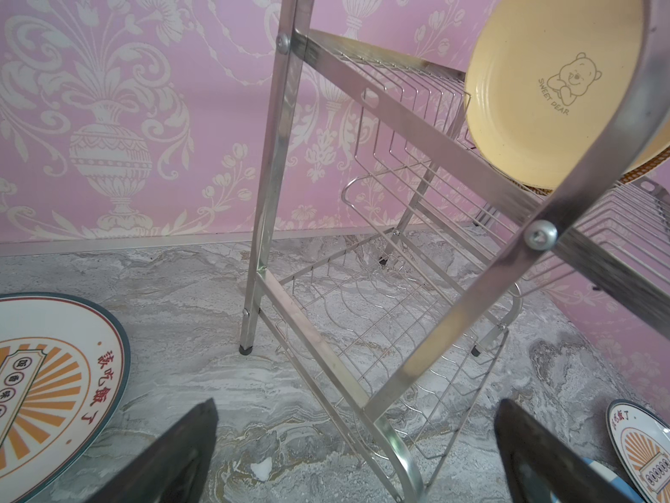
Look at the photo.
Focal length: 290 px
How long is a straight line from the fingertips to the dish rack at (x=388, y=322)? Measure in m. Roughly is fine. Leave out the unit.
0.40

How far in front of the tool tip does the cream plate at (x=39, y=349) sit along the tool axis, ignoring sideways offset? Measure in m. Roughly is fine. Leave out the unit.
0.16

Is the cream plate at (x=39, y=349) located at the right of the gripper, in this picture?
No.

